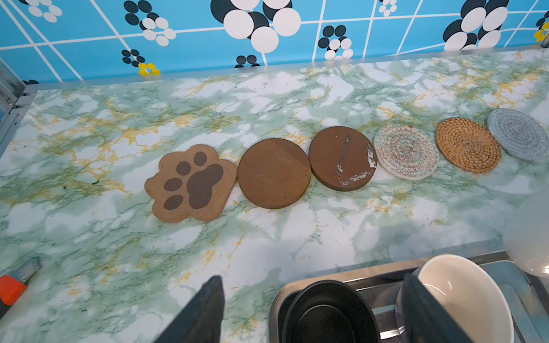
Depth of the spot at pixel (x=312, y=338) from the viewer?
0.308 metres.
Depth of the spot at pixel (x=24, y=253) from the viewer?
0.391 metres.
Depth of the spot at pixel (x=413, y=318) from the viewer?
0.083 metres.
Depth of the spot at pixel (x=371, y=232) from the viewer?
0.367 metres.
